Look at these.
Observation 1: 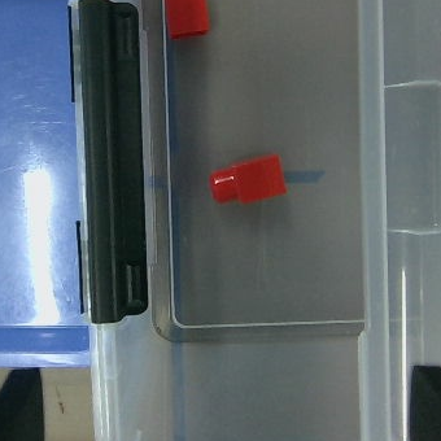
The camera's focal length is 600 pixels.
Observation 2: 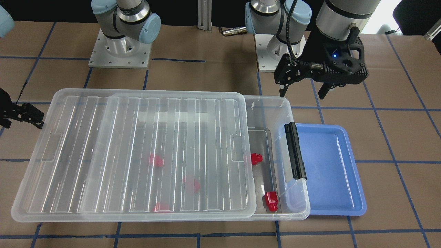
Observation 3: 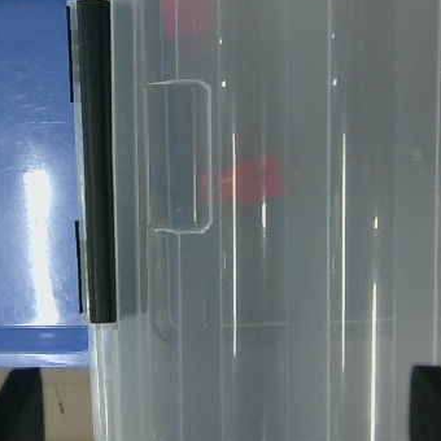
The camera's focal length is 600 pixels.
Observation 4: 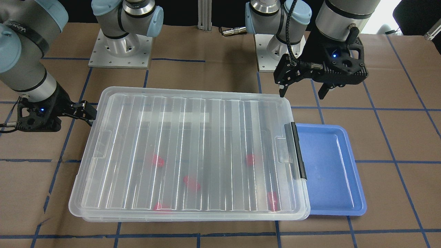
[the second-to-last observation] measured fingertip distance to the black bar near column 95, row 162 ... 19 cm
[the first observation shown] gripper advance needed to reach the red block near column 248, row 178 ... 31 cm
